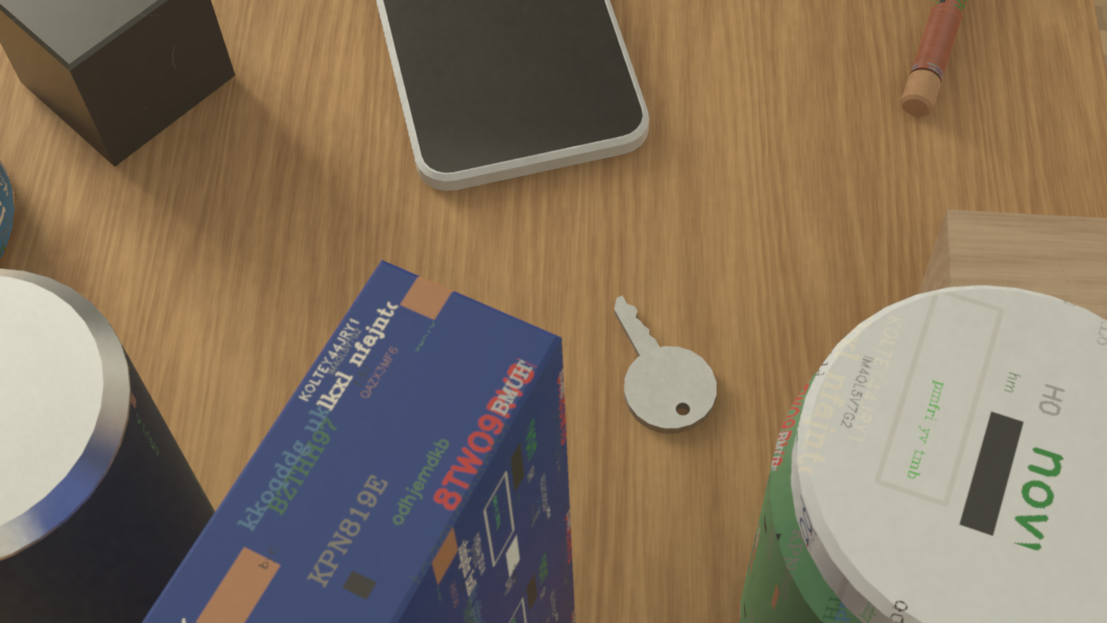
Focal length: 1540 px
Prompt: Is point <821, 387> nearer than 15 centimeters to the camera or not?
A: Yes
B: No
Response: B

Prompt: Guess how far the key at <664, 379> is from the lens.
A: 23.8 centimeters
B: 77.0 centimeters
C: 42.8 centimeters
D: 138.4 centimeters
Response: C

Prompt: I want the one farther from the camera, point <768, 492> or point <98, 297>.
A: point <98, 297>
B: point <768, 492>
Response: A

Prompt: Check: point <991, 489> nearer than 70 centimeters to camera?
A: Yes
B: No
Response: A

